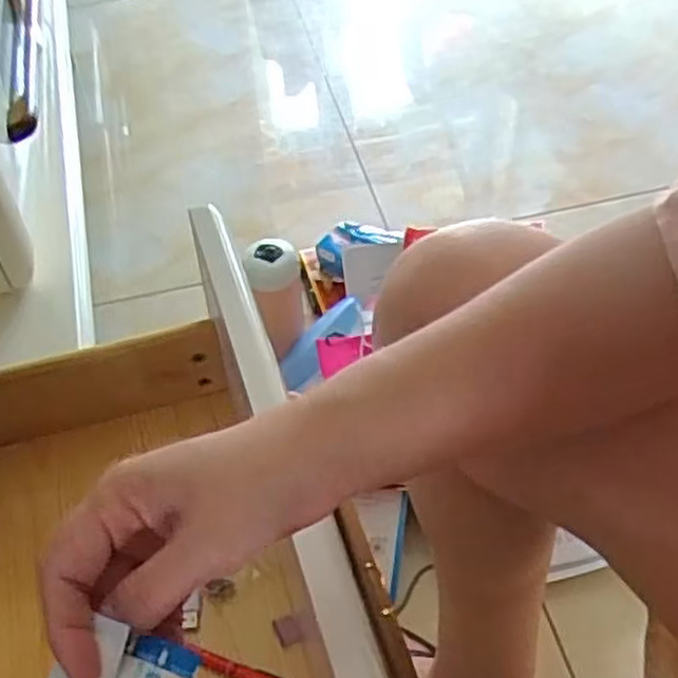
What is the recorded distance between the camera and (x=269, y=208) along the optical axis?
113.5cm

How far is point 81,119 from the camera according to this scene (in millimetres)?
1215

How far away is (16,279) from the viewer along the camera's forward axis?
80.2 cm

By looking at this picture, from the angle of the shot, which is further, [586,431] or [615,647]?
[615,647]

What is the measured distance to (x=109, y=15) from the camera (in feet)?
4.096

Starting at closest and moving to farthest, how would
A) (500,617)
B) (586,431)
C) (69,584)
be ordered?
(69,584) → (586,431) → (500,617)

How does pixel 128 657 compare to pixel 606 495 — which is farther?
pixel 606 495

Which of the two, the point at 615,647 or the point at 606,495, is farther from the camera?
the point at 615,647

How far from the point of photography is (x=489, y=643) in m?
0.550

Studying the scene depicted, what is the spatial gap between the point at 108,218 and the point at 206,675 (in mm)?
672

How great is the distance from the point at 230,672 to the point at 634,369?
339mm

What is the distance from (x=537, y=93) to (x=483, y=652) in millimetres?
950

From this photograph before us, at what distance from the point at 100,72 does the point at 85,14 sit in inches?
3.73

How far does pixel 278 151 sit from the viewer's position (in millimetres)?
1140

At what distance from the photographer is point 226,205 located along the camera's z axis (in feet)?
3.661

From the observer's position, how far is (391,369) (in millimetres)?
320

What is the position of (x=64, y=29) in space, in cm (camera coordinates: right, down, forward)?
(-39.9, -44.5, 118.7)

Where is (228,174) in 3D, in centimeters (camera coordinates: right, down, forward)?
(-15.4, -22.3, 111.9)

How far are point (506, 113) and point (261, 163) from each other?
40.2 cm

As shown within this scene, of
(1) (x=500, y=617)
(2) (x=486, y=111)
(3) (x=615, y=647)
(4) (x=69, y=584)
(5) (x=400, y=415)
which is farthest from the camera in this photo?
(2) (x=486, y=111)

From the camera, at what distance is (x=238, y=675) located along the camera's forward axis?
0.518m

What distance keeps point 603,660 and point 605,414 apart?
489 millimetres

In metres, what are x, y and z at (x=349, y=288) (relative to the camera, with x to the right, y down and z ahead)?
(0.011, -0.055, 0.926)
